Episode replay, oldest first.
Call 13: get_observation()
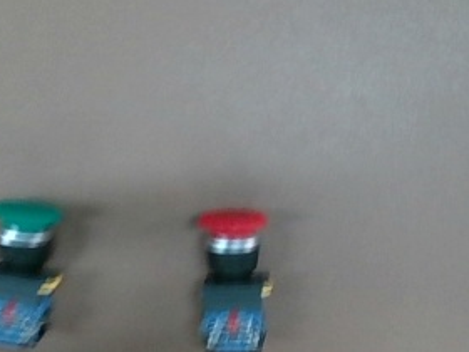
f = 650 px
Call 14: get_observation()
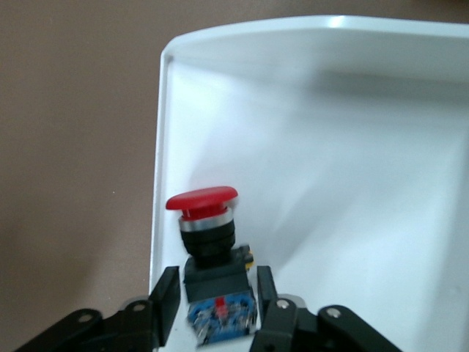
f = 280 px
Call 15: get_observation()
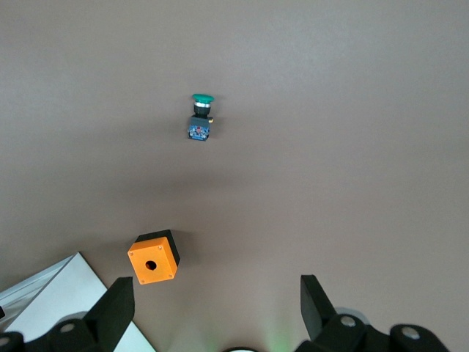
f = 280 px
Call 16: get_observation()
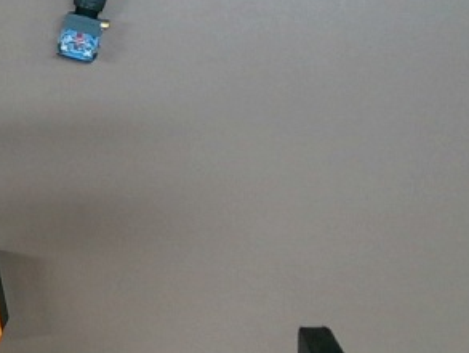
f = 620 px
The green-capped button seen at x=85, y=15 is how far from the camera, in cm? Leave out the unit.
53.9

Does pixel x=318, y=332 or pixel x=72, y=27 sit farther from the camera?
pixel x=72, y=27

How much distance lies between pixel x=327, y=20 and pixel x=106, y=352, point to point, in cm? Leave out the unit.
39.6

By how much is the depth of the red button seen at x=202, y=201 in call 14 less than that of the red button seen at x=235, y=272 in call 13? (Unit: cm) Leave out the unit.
21.8

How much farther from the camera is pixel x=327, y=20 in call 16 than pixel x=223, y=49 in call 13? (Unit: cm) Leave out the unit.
21.0

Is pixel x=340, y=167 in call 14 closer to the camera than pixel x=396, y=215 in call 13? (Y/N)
Y

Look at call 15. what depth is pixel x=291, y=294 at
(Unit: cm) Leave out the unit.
64.3

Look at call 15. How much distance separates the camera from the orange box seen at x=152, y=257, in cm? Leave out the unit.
54.7

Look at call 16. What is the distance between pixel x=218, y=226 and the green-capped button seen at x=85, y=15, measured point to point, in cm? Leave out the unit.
24.1

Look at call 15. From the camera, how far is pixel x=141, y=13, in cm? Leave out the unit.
47.2

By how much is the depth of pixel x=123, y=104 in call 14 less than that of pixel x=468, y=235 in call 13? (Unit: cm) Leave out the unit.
6.8

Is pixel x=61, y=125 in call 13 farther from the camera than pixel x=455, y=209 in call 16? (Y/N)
N

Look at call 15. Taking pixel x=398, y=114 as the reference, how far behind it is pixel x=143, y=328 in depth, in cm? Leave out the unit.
16.9

